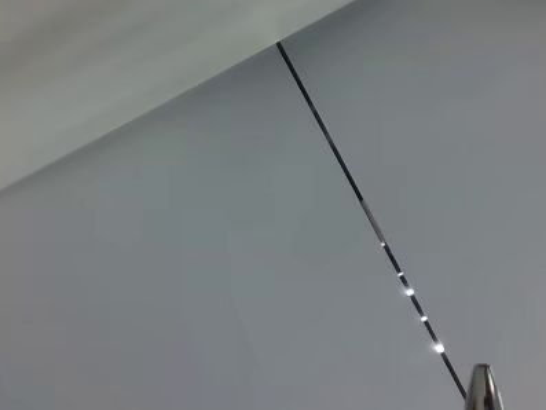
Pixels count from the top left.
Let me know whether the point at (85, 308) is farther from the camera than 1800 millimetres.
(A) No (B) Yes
A

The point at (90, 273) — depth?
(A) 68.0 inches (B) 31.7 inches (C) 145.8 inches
B

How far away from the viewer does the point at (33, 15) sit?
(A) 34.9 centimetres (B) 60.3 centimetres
A

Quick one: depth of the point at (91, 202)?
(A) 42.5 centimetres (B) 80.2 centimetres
B

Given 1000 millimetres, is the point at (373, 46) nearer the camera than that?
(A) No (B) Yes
B

